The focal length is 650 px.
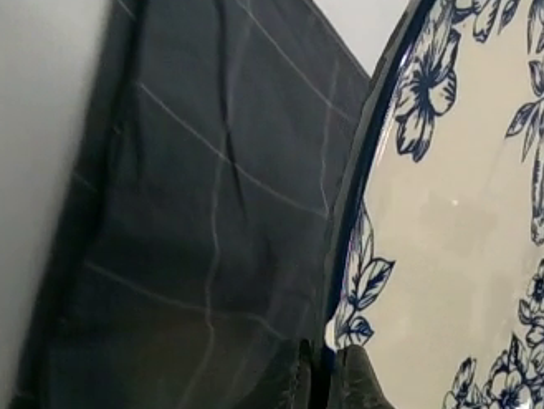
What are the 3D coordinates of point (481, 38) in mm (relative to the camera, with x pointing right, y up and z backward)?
(56, 44, -172)

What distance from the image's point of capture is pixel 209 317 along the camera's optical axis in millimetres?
315

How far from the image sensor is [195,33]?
1.124 ft

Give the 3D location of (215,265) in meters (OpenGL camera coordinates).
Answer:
(-0.027, -0.031, -0.326)

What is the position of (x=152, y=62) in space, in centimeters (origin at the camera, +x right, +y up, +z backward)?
(-5.3, 6.4, -31.3)

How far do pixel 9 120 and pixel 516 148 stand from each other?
0.180 meters

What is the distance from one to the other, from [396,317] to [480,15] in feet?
0.270

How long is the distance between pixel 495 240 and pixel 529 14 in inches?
2.88

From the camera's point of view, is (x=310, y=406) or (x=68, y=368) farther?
(x=68, y=368)

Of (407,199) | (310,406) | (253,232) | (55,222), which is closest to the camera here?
(310,406)

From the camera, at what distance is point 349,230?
0.403ft

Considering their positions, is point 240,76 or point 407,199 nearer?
point 407,199

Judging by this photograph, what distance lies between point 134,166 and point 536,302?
179 millimetres

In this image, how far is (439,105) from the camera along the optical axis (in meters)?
0.167

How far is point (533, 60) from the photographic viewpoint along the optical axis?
198 millimetres

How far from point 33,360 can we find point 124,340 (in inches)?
1.54

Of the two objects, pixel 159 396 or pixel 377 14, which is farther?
pixel 377 14

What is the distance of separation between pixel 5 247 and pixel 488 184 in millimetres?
169

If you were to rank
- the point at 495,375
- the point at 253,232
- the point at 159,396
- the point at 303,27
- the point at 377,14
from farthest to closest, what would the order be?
the point at 377,14
the point at 303,27
the point at 253,232
the point at 159,396
the point at 495,375

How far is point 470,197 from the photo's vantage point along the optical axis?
0.640 ft

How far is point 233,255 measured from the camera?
33.9cm

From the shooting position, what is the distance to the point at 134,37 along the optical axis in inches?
12.16

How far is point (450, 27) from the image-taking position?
15.8 centimetres
